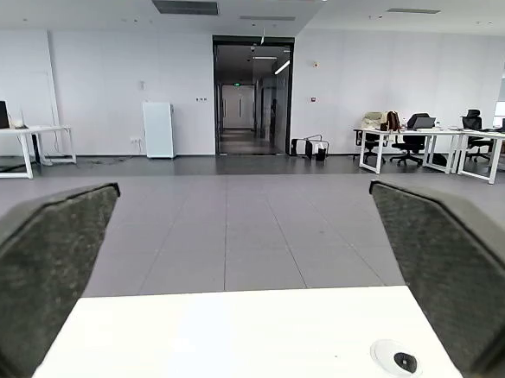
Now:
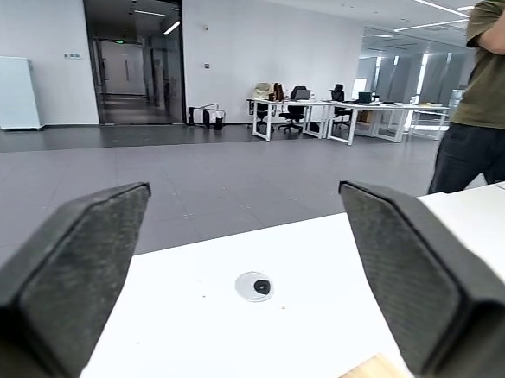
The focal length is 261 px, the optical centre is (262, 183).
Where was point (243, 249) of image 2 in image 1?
[369, 306]
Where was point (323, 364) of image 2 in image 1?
out of view
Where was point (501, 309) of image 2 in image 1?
on the gripper
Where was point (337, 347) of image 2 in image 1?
out of view
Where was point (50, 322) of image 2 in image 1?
on the gripper
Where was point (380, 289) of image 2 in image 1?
on the gripper
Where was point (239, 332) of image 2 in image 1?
out of view
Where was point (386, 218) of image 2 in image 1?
on the gripper
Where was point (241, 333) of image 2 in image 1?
out of view
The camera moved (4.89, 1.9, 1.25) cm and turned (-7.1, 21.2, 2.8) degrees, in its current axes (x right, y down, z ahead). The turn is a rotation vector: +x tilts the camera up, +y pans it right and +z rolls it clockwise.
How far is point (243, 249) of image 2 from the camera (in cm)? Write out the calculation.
Same point in image 1: (369, 306)
Lens distortion: small
Corrected for the turn = (369, 306) rotated by (7.1, -21.2, -2.8) degrees = (269, 258)
Shift in x = 269 - 243 = 26 px
Pixels from centre = 269 - 262 = 7 px
Depth = (focal length * move right - pixels from centre * move ahead) / shift = (261 * 4.89 - 7 * 1.25) / 26 = (1276.29 - 8.75) / 26 = 1267.54 / 26 = 48.8 cm
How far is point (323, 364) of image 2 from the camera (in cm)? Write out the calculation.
Same point in image 1: out of view, so can't triangulate
Estimated depth: about 29.4 cm
